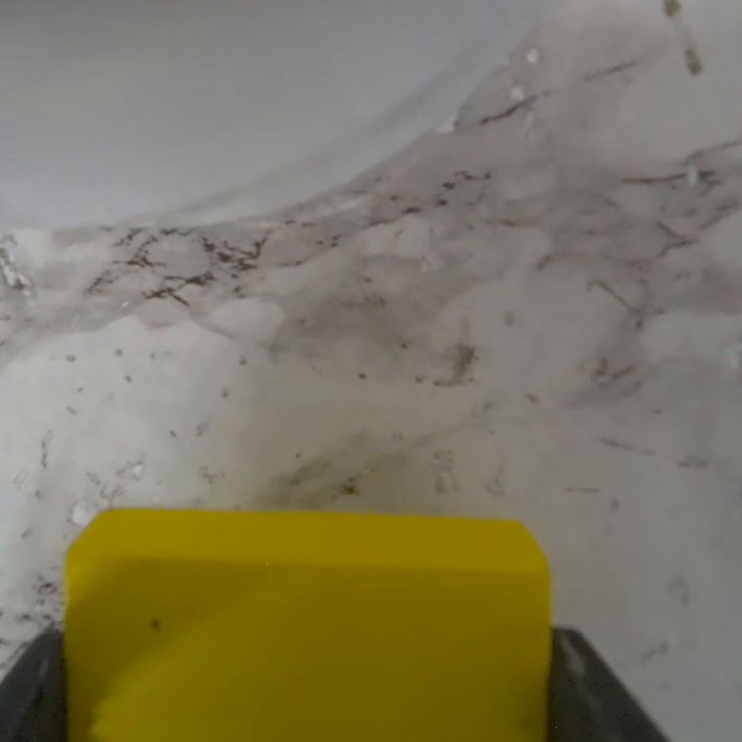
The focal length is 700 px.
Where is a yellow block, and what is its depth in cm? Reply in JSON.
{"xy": [294, 654], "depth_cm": 8.5}
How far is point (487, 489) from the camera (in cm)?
11.5
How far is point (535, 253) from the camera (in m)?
0.117
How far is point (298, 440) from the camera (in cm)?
12.4
